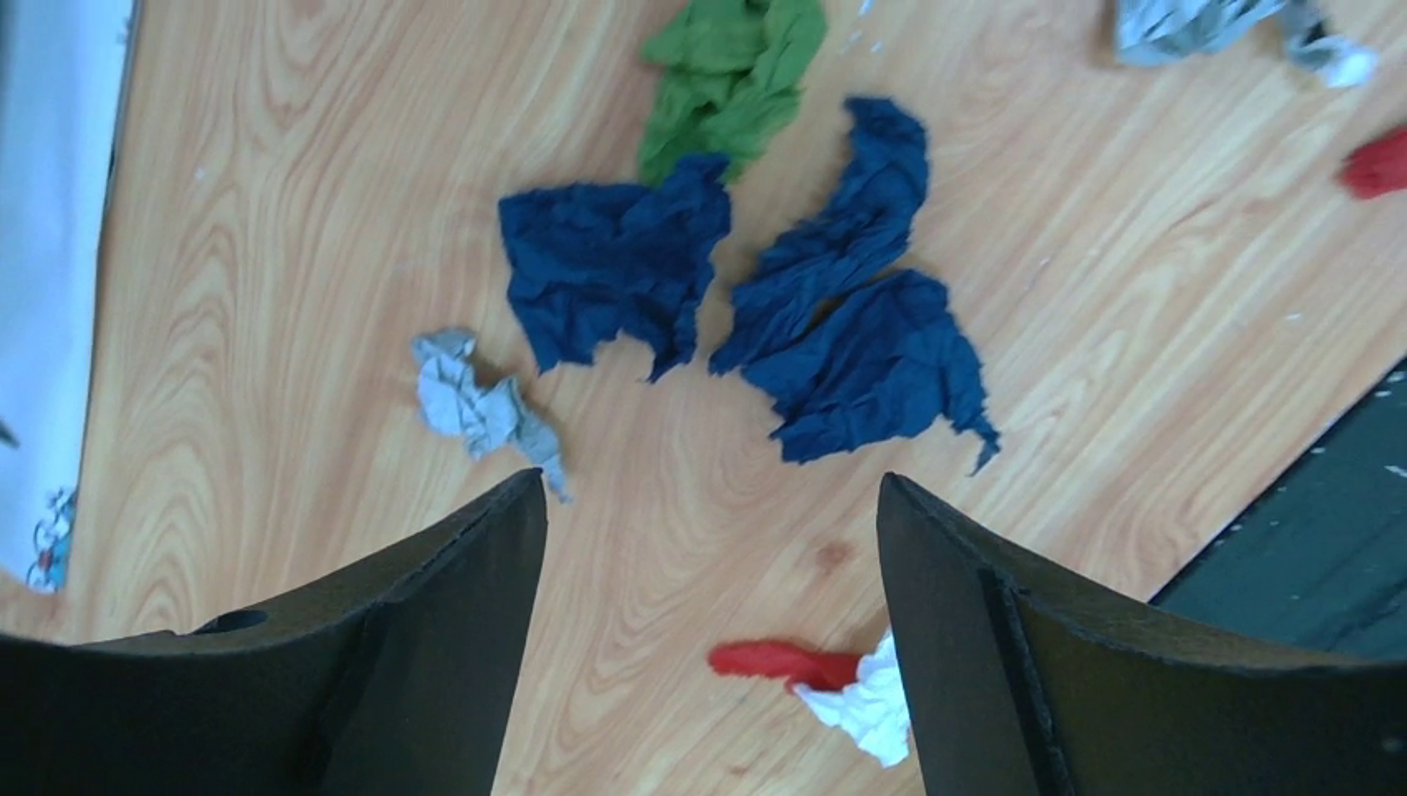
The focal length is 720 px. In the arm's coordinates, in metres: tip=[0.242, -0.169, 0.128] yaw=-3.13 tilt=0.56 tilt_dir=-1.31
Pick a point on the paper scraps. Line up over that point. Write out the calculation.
Paper scraps: pixel (614, 267)
Where the gripper would land: (757, 352)
Offset right in the image ≈ -0.049 m
Offset up in the image ≈ 0.028 m
Image right, in the arm's axes = (cos(yaw), sin(yaw)) = (cos(-3.13), sin(-3.13)) = (-1.000, -0.012)
Image up, in the arm's axes = (-sin(yaw), cos(yaw)) = (0.012, -1.000)
Move = offset right × image right + offset up × image up = -0.049 × (-1.000, -0.012) + 0.028 × (0.012, -1.000) = (0.049, -0.027) m
Goal = tip + move = (0.242, -0.169) + (0.049, -0.027) = (0.291, -0.196) m
Distance to move = √(0.049² + (-0.027)²) = 0.056 m
Lined up to begin with (within 0.02 m)? 0.056 ≥ 0.02, so no
